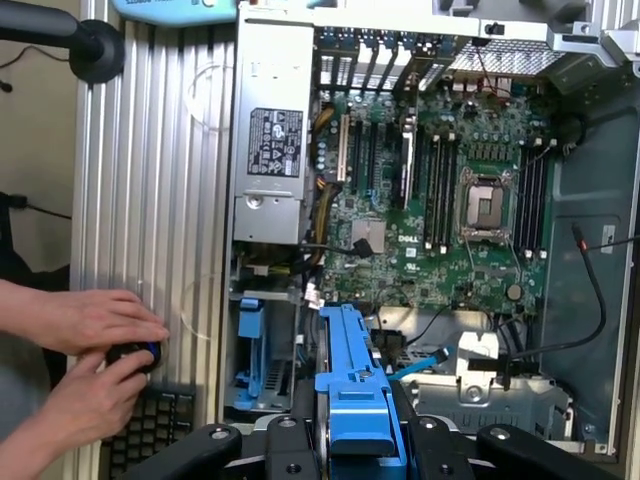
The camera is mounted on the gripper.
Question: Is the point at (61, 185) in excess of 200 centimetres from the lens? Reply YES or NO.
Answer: NO

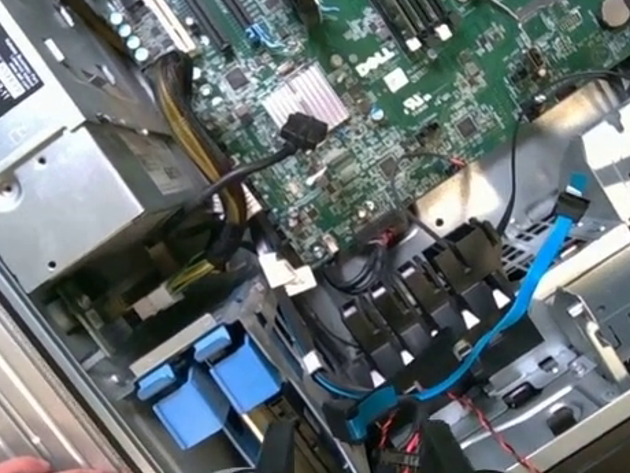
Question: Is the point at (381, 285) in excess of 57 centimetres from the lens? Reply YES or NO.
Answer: NO

